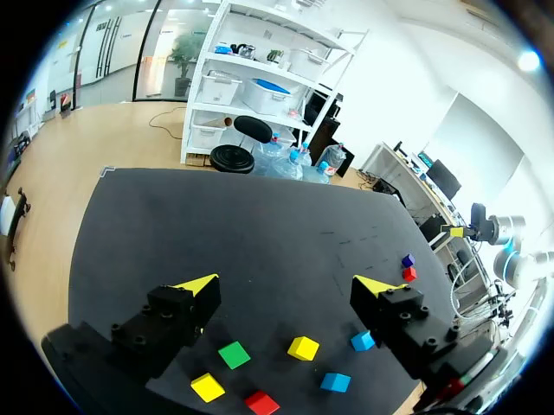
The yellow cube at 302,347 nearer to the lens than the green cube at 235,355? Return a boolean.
false
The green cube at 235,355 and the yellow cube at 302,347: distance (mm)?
93 mm
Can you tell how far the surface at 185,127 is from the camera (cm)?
117.6 cm
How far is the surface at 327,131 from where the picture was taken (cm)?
181.5 cm
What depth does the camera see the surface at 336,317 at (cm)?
28.2 cm
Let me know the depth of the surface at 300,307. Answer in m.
0.275 m
